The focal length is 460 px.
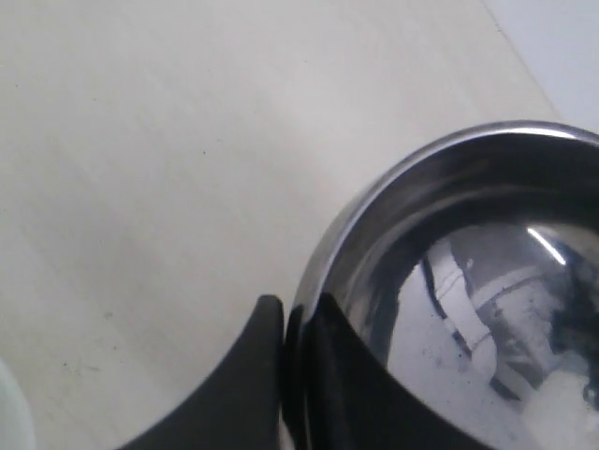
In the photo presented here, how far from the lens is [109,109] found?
25.0 centimetres

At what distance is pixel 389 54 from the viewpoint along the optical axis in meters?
0.31

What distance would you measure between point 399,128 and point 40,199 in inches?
8.59

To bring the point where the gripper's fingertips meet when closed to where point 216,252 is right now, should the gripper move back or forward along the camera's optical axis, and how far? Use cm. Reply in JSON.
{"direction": "forward", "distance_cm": 14.3}

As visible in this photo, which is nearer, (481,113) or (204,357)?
(204,357)

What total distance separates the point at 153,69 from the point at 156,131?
3.5cm

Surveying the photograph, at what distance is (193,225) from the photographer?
0.853 feet

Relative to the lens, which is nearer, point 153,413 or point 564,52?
point 153,413

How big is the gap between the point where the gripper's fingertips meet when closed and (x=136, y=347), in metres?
0.16

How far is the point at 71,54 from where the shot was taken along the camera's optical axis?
246 mm

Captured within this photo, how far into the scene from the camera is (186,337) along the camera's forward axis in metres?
0.25

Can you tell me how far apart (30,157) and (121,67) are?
0.220ft

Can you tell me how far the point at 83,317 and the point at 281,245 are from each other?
0.11 m

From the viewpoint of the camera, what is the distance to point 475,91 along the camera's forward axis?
33.8 centimetres

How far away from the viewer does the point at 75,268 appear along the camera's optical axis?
9.37 inches

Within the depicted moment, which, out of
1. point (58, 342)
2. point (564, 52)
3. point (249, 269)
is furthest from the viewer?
point (564, 52)

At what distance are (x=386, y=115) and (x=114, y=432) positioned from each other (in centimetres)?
24.4

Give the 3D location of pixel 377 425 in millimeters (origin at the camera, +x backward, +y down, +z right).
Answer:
(-65, 31, 11)

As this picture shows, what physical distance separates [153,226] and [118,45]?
10.1 cm

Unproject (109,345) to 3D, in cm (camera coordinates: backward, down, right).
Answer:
(-24.1, 7.2, -9.7)

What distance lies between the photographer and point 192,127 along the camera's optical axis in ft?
0.87

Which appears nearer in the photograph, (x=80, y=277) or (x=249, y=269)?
(x=80, y=277)

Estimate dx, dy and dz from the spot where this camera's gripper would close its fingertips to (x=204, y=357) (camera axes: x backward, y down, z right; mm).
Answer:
(-136, 52, -51)

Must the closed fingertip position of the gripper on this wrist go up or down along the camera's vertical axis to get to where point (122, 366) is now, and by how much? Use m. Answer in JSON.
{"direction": "down", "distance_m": 0.051}

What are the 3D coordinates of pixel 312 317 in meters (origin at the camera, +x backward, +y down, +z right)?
(-0.101, 0.024, 0.003)

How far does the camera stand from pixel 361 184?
0.982ft

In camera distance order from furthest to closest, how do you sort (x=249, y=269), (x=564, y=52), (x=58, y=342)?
1. (x=564, y=52)
2. (x=249, y=269)
3. (x=58, y=342)
